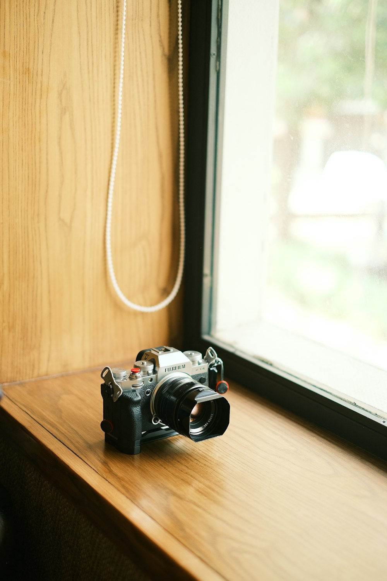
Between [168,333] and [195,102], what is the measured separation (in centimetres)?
55

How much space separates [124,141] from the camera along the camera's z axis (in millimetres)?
1154

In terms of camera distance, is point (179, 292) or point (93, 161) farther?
point (179, 292)

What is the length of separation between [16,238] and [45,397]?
324mm

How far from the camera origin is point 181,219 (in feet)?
4.15

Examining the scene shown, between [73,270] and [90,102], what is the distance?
351 millimetres

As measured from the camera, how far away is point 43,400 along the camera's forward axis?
106 centimetres

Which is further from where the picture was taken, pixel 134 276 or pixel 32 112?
pixel 134 276

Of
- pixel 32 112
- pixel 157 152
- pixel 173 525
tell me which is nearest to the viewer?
pixel 173 525

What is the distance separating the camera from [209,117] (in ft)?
3.88

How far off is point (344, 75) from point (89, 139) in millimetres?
522

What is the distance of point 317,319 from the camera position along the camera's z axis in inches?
47.0

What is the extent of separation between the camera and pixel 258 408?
108 cm

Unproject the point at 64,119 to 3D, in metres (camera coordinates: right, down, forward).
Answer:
(-0.26, -0.34, 1.07)

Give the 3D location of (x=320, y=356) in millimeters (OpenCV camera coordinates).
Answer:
(278, 143, 1163)

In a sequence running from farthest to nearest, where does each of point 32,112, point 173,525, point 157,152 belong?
point 157,152 > point 32,112 > point 173,525

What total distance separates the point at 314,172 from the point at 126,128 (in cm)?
41

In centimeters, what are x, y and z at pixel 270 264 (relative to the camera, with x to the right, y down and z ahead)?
(19, -6, 132)

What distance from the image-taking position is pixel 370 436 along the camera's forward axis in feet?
3.00

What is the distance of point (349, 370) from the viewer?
108 cm

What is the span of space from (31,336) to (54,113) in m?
0.45

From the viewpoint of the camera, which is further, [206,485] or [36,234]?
[36,234]

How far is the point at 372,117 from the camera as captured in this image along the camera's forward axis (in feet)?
3.19
